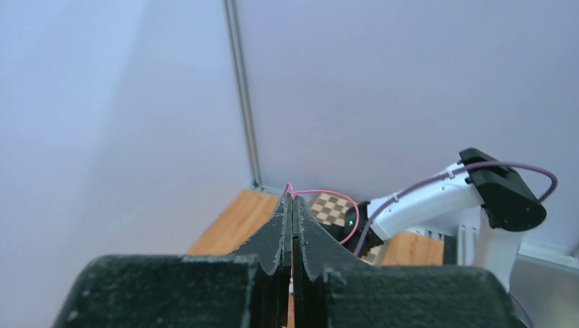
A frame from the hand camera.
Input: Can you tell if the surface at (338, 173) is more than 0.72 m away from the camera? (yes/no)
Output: yes
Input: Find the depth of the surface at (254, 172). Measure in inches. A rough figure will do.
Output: 46 in
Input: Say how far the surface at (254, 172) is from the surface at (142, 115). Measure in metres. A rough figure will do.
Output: 0.55 m
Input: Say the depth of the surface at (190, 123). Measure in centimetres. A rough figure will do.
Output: 81 cm
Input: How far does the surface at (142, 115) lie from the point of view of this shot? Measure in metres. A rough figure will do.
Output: 0.66 m
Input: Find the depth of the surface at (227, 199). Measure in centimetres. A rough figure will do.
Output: 105 cm
